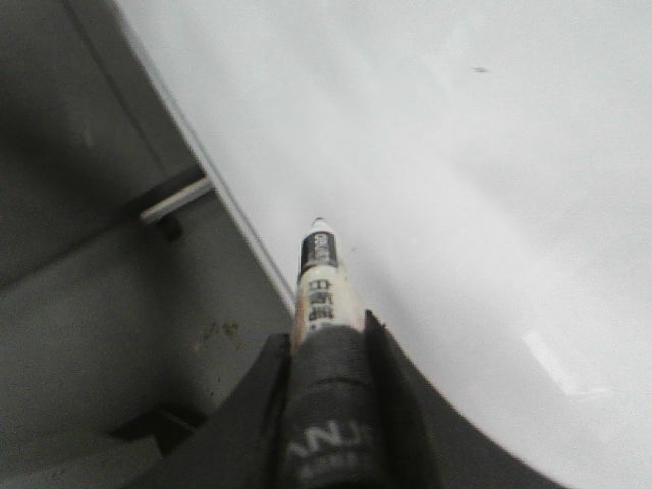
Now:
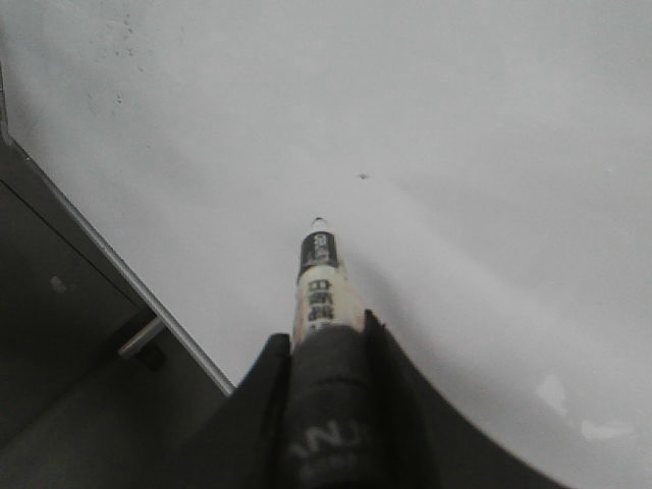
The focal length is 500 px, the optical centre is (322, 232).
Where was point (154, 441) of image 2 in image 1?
[159, 304]
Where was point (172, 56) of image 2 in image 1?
out of view
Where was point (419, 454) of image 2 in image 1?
on the gripper
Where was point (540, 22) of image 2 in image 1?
out of view
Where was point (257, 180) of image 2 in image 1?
[354, 58]
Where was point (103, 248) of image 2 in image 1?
[164, 101]
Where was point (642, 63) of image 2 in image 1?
out of view
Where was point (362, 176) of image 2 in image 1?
[475, 71]
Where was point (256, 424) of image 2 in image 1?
on the gripper
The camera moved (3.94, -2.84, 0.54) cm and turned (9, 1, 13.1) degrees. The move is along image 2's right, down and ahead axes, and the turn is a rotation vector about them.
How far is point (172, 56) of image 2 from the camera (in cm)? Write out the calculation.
Match in image 1: out of view, so can't triangulate
Estimated depth ≈ 36.9 cm
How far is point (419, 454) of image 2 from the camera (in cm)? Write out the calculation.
Match in image 1: it moves with the camera, so can't triangulate
Estimated depth ≈ 6.8 cm
